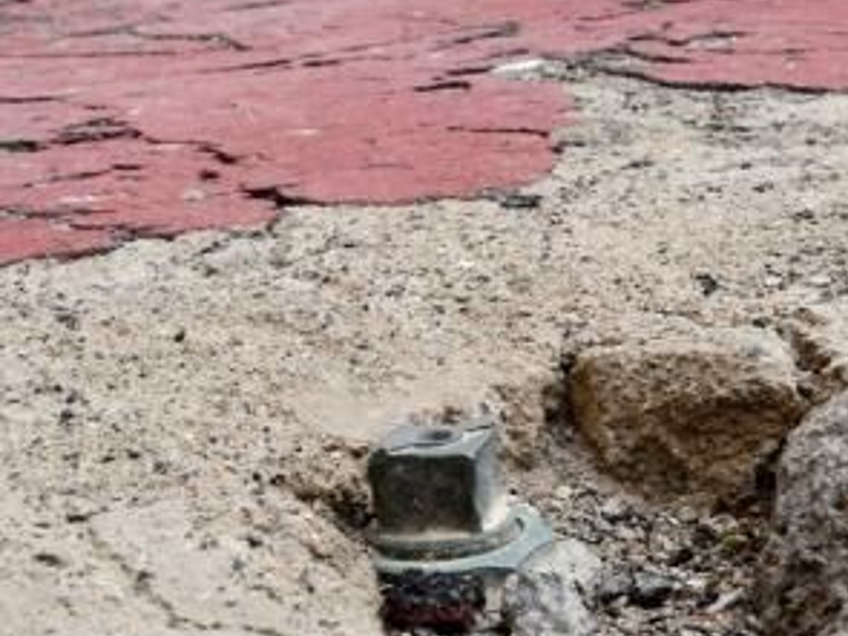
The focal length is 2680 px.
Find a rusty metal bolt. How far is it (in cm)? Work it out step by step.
Pixel: (446, 502)
Edges: (372, 453), (530, 553)
Size in pixels = sqrt((530 - 372)^2 + (553 - 453)^2) = 187 px
Actual size ≈ 5.1 cm
Depth = focal length * actual size / size in pixels = 2680 * 5.1 / 187 = 73.1 cm
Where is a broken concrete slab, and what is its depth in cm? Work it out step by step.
Pixel: (688, 407)
Edges: (573, 410), (800, 401)
Size in pixels = sqrt((800 - 573)^2 + (410 - 401)^2) = 227 px
Actual size ≈ 6.3 cm
Depth = focal length * actual size / size in pixels = 2680 * 6.3 / 227 = 74.4 cm
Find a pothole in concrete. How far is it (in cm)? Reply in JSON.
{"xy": [662, 585], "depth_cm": 73.0}
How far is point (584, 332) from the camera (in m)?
0.752
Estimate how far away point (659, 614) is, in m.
0.725
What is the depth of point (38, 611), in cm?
69.9
